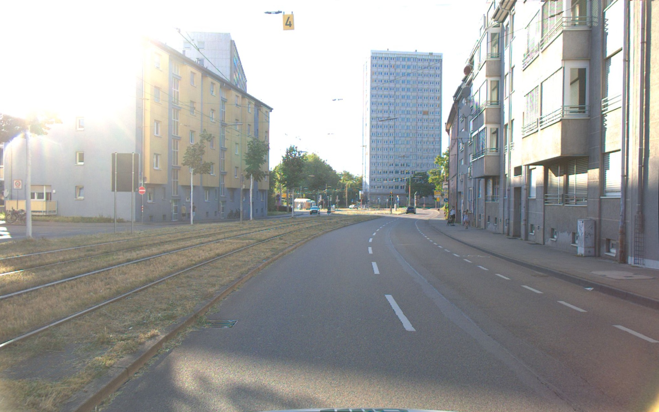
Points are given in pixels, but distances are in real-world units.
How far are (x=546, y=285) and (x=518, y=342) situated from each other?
17.5ft

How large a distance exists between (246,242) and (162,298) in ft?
34.8

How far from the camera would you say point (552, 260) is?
15643 mm

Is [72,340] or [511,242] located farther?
[511,242]

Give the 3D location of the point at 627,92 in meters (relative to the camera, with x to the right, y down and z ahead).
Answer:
(7.88, -2.84, 14.94)

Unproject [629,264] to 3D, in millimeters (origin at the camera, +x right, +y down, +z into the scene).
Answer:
(7455, 1502, 14016)

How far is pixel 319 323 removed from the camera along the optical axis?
23.4ft

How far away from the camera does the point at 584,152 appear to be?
58.7 feet

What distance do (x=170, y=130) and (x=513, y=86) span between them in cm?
3336

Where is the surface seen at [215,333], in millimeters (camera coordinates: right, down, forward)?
(-1412, 1474, 6549)

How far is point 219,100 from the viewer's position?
6253 centimetres

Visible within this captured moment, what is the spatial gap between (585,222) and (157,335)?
14.9 m

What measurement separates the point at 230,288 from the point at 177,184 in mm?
46702

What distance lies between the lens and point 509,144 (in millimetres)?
30269

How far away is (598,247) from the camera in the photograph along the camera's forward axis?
1707cm

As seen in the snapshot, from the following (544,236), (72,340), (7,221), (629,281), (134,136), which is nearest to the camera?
(72,340)

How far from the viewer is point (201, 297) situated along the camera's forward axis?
26.9 ft

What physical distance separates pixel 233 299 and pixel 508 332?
4275 mm

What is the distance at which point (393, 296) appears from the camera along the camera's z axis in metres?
9.52

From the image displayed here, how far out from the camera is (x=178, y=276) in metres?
10.3

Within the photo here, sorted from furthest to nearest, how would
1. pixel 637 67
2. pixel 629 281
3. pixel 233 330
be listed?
pixel 637 67
pixel 629 281
pixel 233 330

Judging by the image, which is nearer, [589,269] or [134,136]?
[589,269]

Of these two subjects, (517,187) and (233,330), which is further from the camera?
(517,187)
